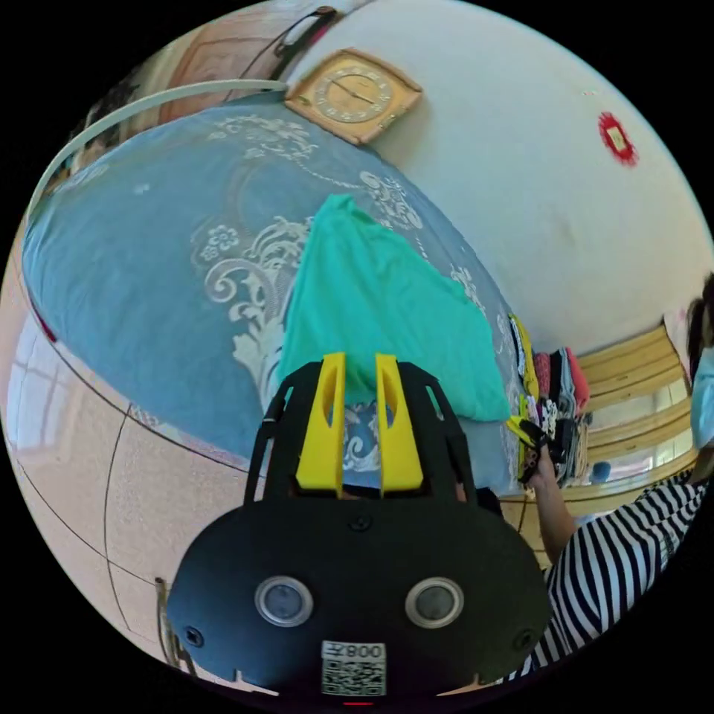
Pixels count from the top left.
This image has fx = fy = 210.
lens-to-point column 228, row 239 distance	0.211 m
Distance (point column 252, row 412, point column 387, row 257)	0.359 m
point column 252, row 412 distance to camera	0.189 m
